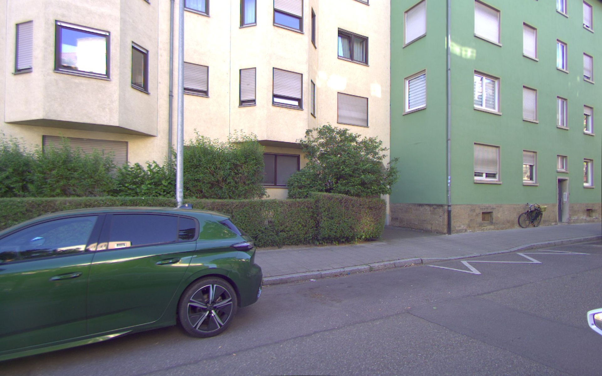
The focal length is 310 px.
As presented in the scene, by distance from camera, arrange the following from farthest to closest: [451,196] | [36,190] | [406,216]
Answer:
[406,216] > [451,196] > [36,190]

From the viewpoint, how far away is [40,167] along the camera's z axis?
706 centimetres

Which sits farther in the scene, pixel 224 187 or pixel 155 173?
pixel 224 187

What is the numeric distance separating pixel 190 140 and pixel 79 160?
3499mm

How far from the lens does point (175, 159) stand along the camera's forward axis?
7213 mm

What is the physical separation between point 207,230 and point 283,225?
509 centimetres

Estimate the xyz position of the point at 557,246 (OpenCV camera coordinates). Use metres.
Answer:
(8.17, 1.75, 9.94)

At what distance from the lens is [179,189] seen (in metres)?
8.39

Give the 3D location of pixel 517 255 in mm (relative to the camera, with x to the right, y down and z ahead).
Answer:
(5864, 1721, 8437)

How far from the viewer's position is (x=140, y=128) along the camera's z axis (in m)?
9.34

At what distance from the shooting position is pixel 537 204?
586 inches

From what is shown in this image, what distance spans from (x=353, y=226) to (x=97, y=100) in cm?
789

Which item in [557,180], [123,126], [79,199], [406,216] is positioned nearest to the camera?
[79,199]

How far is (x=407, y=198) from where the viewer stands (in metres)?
13.6

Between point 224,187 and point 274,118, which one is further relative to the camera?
point 274,118

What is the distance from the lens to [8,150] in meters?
7.08

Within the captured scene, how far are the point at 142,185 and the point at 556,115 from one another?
2064 cm

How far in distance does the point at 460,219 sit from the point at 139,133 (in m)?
12.2

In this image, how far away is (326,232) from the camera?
900 cm

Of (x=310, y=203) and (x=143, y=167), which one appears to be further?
(x=143, y=167)

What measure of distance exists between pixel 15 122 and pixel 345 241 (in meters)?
9.67

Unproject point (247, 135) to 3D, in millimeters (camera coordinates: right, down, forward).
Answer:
(-1953, -1819, 10739)

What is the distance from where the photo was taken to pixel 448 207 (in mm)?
12201
